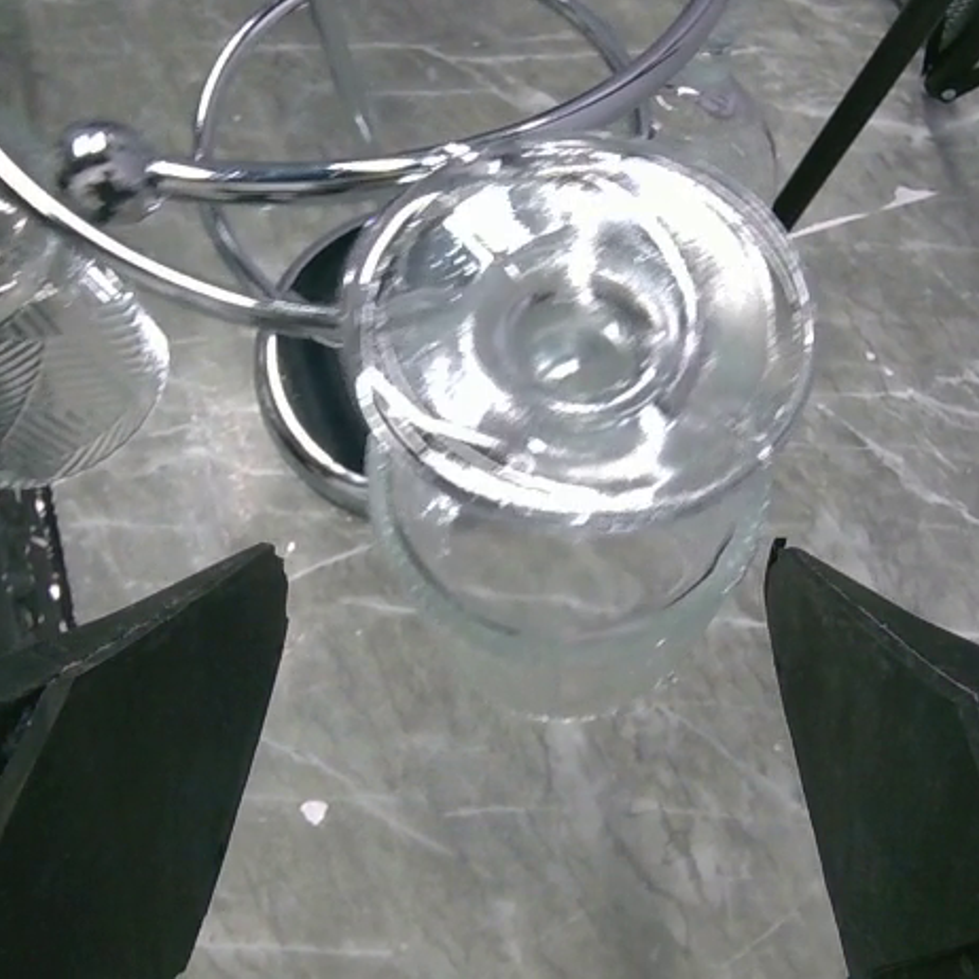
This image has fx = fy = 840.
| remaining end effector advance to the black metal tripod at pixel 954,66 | 0.321m |
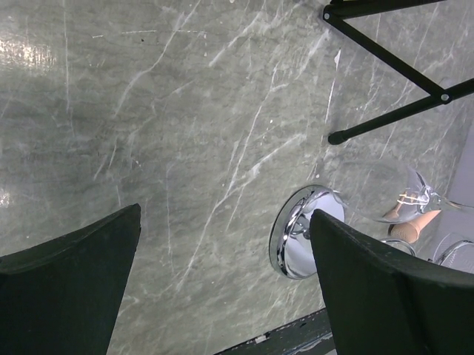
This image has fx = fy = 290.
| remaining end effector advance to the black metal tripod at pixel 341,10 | 0.265m |
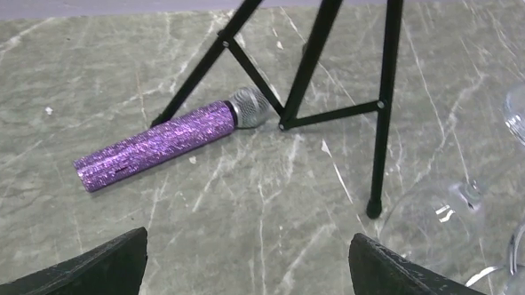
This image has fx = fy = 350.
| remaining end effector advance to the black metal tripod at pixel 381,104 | 0.192m |
